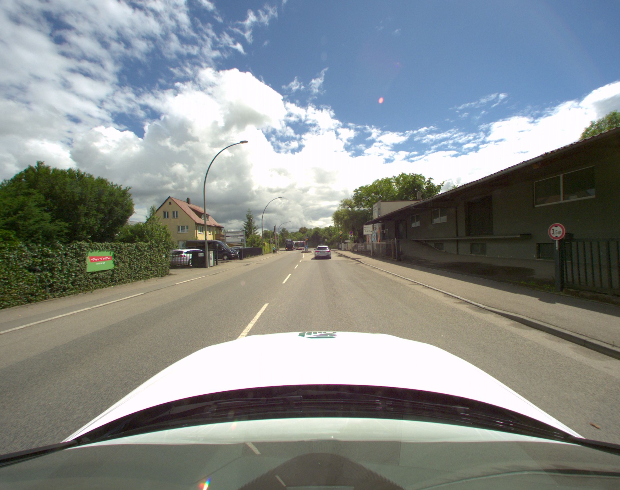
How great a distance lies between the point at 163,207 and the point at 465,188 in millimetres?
47569

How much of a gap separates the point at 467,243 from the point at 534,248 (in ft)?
17.4

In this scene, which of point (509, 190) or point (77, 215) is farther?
point (509, 190)

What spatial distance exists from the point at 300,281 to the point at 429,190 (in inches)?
1596

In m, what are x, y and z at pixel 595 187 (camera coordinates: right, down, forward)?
(11.14, -2.19, 9.17)

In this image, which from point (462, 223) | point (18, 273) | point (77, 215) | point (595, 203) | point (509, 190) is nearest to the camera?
point (18, 273)

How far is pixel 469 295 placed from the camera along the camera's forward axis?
6.46m

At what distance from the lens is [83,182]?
9.04 metres

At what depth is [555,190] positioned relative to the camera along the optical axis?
35.5ft

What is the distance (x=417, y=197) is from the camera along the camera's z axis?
39.2 m

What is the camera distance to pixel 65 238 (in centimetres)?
841

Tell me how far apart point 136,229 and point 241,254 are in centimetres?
1547

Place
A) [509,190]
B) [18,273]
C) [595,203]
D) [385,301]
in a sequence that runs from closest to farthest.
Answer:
[385,301] < [18,273] < [595,203] < [509,190]

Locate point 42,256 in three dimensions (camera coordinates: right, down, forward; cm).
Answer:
(-865, 41, 738)

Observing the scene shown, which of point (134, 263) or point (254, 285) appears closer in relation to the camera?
point (254, 285)

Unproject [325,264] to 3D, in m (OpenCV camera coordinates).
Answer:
(0.91, 1.64, 18.13)

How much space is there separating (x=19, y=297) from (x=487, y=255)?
71.1 feet

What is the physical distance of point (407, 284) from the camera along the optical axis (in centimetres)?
877

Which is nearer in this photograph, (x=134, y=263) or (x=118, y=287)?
(x=118, y=287)

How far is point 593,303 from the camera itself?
4.96 m

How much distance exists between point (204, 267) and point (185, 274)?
3.91 m

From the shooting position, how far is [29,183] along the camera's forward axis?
8.29 m

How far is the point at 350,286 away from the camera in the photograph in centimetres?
851
